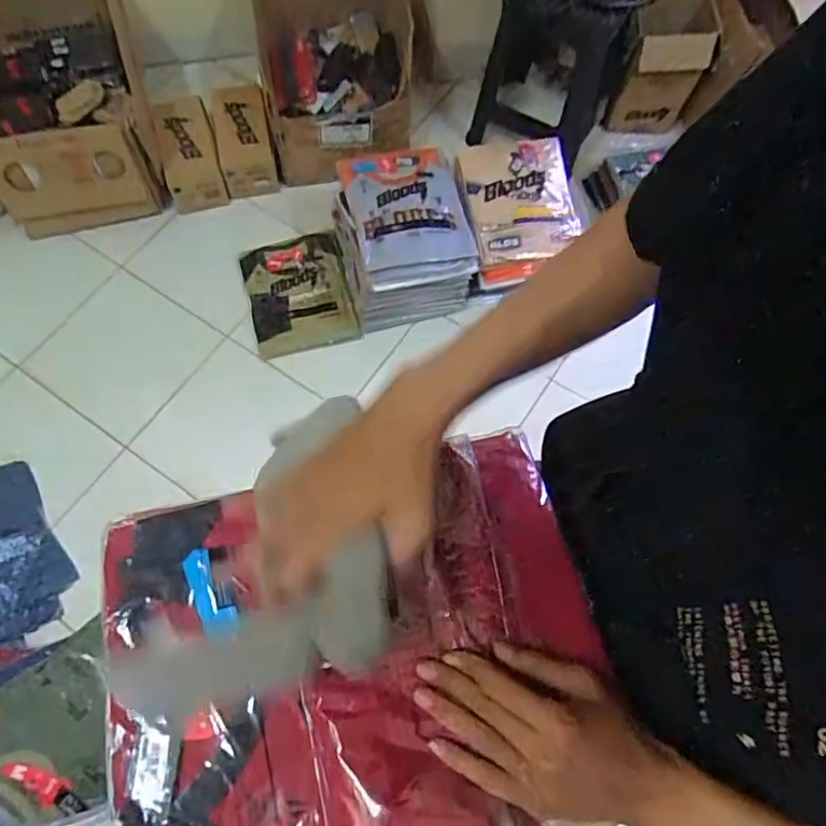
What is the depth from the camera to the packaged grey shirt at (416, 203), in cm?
152.3
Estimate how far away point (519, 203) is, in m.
1.581
